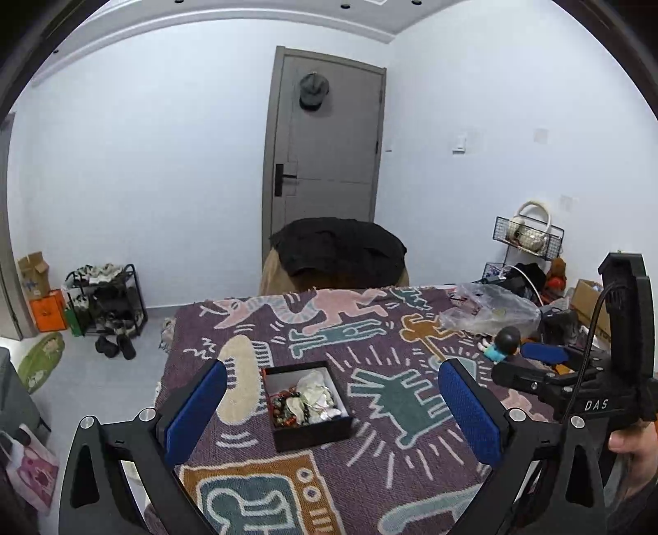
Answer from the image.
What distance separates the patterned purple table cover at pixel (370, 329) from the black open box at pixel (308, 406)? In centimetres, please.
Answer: 28.4 cm
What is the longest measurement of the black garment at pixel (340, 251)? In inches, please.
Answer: 18.8 in
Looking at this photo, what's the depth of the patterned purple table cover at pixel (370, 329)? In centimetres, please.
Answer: 57.4 cm
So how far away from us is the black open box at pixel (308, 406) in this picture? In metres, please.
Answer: 0.327 m
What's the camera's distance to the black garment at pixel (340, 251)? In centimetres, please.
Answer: 87.2 cm
